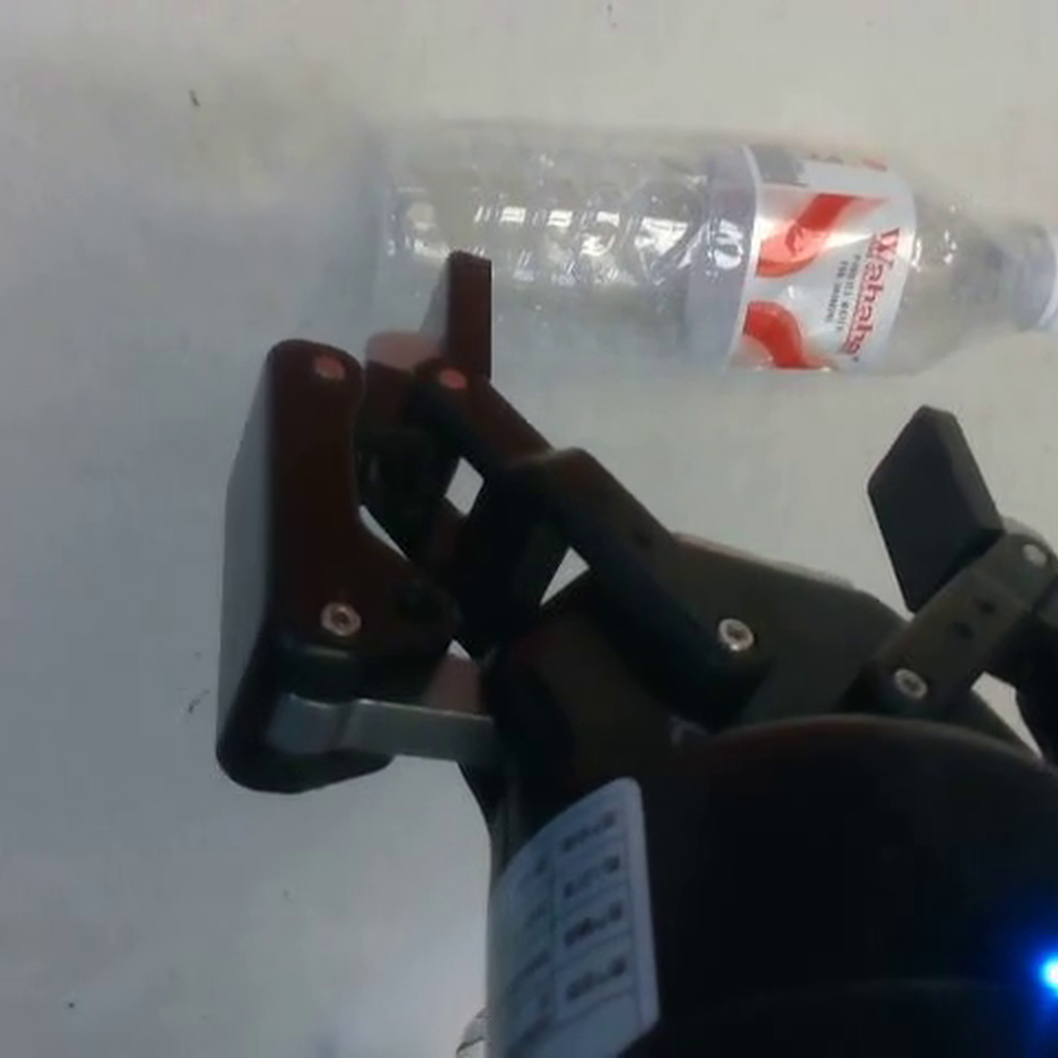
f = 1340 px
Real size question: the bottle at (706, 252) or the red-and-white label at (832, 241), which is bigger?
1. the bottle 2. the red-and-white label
1

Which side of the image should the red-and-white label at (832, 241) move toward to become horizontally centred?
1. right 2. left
2

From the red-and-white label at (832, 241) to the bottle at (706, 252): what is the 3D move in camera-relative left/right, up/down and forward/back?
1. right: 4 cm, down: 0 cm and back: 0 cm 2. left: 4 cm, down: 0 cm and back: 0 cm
2

